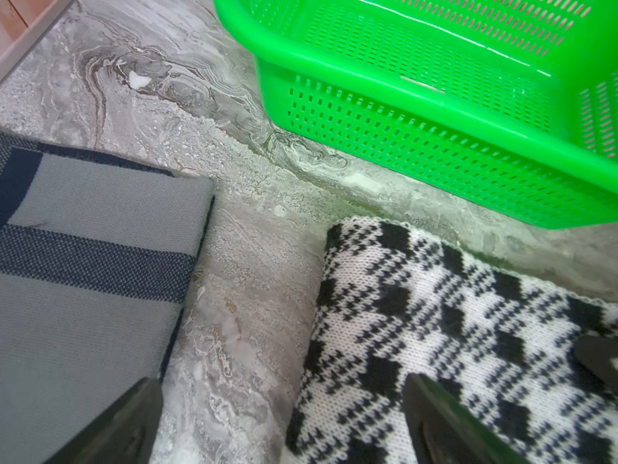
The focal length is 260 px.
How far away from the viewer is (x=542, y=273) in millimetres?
245

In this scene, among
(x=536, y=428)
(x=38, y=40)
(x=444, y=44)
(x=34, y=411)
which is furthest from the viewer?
(x=444, y=44)

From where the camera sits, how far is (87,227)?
0.502 feet

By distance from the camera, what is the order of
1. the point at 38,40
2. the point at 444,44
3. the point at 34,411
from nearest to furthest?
the point at 34,411 → the point at 38,40 → the point at 444,44

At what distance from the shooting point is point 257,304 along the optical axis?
188mm

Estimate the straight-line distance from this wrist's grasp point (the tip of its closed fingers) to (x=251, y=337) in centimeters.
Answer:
9.4

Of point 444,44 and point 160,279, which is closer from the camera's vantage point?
point 160,279

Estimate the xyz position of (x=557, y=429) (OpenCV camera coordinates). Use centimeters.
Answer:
(13.4, 10.1, 15.4)

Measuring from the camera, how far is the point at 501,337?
0.552 ft

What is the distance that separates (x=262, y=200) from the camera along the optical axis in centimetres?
21.5

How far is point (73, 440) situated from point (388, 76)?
18.3 centimetres

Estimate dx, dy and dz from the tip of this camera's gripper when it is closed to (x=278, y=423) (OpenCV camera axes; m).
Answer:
(-0.011, 0.066, 0.074)

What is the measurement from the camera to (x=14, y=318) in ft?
0.42

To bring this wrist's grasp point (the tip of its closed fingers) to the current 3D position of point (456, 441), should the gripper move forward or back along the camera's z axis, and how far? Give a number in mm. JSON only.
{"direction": "back", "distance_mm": 24}

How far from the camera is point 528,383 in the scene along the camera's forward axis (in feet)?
0.53

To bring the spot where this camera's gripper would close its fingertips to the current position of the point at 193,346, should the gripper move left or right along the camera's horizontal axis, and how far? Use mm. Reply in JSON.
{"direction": "left", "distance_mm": 70}

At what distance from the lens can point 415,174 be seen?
0.769ft

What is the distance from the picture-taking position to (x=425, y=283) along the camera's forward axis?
16.3 centimetres

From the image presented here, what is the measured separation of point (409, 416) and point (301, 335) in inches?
4.08

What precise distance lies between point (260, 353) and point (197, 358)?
43 mm

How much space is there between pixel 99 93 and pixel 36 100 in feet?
0.16

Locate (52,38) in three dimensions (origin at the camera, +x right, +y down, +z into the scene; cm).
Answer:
(-24.3, -17.2, 22.4)

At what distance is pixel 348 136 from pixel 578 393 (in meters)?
0.20

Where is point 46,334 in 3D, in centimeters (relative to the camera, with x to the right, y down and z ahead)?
(-14.6, 5.3, 12.9)

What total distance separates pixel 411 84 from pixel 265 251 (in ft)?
0.45

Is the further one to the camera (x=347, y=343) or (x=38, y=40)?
(x=38, y=40)

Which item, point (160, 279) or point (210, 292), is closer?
point (160, 279)
